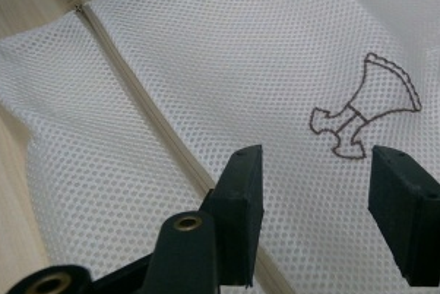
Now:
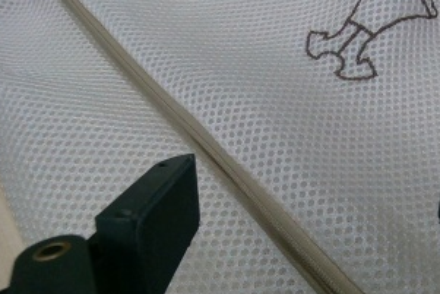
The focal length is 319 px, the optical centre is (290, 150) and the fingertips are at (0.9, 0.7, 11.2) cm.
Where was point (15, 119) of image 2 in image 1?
[56, 159]
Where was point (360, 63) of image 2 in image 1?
[353, 144]
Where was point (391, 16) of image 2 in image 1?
[383, 108]
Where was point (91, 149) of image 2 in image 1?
[120, 195]
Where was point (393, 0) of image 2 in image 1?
[387, 95]
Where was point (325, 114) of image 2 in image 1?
[319, 187]
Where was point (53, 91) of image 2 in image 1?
[89, 136]
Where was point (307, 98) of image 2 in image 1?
[306, 171]
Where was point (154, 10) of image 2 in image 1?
[182, 69]
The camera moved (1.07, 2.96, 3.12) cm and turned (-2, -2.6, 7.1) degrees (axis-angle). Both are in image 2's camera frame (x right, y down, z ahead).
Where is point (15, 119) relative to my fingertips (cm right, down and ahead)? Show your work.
Match in image 1: (56, 159)
Lens distortion: small
With the camera's turn undone = (56, 159) rotated by (2, 2.6, -7.1) degrees = (80, 175)
Parallax in x = 80 - 15 = 65 px
Pixels from centre = 80 - 290 = -210 px
Depth = (focal length * move right - pixels from centre * move ahead) / parallax = (319 * 1.07 - (-210) * 3.12) / 65 = (341.33 - (-655.2)) / 65 = 996.53 / 65 = 15.3 cm
Right of the camera = (x - centre x) * depth / focal length = (15 - 290) * 15.3 / 319 = -13.2 cm
Down from the camera = (y - centre y) * depth / focal length = (119 - 150) * 15.3 / 319 = -1.5 cm
Offset = (right, down, depth) - fingertips = (-13.2, -1.5, 15.3) - (0.9, 0.7, 11.2) = (-14.1, -2.2, 4.1) cm
Between the fingers? no
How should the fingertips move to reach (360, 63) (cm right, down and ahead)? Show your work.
Match in image 1: (353, 144)
Lens distortion: small
With the camera's turn undone = (353, 144) rotated by (2, 2.6, -7.1) degrees = (366, 124)
Parallax in y = 124 - 63 = 61 px
Pixels from centre = 124 - 150 = -26 px
Depth = (focal length * move down - pixels from centre * move ahead) / parallax = (319 * 2.96 - (-26) * 3.12) / 61 = (944.24 - (-81.12)) / 61 = 1025.36 / 61 = 16.8 cm
Right of the camera = (x - centre x) * depth / focal length = (360 - 290) * 16.8 / 319 = 3.7 cm
Down from the camera = (y - centre y) * depth / focal length = (63 - 150) * 16.8 / 319 = -4.6 cm
Offset = (right, down, depth) - fingertips = (3.7, -4.6, 16.8) - (0.9, 0.7, 11.2) = (2.8, -5.3, 5.6) cm
Between the fingers? no
